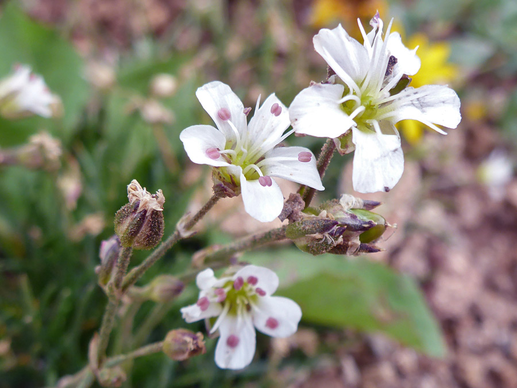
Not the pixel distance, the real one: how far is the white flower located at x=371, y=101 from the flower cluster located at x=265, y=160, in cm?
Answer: 0.9 centimeters.
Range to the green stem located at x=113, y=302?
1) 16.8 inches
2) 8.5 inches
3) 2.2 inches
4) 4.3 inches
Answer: 3)
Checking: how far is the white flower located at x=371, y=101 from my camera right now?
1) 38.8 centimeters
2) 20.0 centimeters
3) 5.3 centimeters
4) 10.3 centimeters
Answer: 3)
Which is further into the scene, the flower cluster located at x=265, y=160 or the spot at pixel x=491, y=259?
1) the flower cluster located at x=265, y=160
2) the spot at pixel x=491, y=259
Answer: 2)
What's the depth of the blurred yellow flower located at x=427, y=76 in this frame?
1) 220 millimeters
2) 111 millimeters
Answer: 2)
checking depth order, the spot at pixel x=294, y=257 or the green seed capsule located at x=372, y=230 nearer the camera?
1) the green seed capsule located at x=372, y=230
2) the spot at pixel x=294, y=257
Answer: 1)
